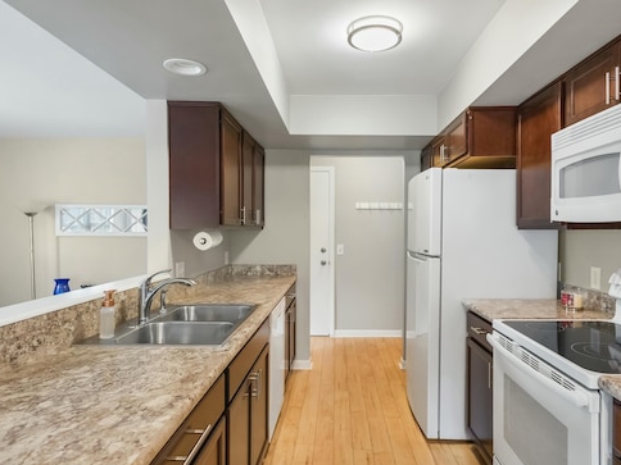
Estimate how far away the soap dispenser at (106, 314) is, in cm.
168.8
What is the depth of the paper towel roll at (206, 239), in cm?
260.4
